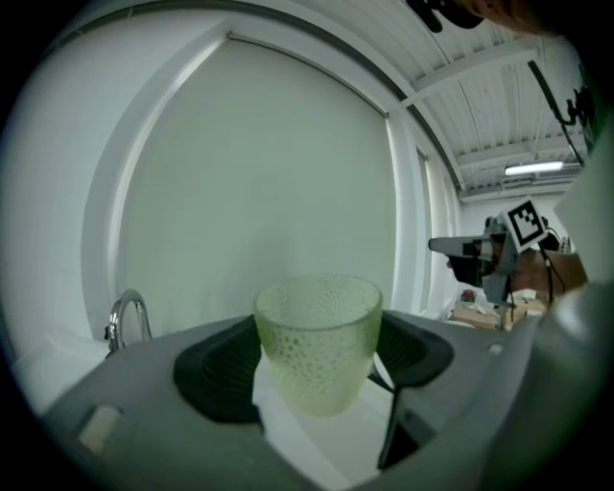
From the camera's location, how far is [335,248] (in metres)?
0.79

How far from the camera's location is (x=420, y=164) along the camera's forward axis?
5.199ft

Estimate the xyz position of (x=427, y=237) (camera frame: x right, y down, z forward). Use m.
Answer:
(1.470, -0.080, 1.525)

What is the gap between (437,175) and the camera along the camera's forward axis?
5.280 feet

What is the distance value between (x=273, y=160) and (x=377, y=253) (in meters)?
0.89

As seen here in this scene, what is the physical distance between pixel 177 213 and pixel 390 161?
5.222 feet

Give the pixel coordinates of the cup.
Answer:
(317, 340)

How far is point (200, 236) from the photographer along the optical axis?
0.47 metres

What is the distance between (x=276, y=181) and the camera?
62.1cm

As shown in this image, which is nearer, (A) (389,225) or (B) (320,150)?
(B) (320,150)

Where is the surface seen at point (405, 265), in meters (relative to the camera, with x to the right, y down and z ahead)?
(0.786, 0.178, 1.064)

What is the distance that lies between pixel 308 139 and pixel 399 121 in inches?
48.21

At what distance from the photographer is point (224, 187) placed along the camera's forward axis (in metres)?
0.51

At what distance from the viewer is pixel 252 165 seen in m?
0.56

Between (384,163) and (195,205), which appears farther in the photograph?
(384,163)

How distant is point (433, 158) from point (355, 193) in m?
2.04

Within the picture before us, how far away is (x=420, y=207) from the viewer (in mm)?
1061

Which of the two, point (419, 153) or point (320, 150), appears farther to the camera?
point (419, 153)
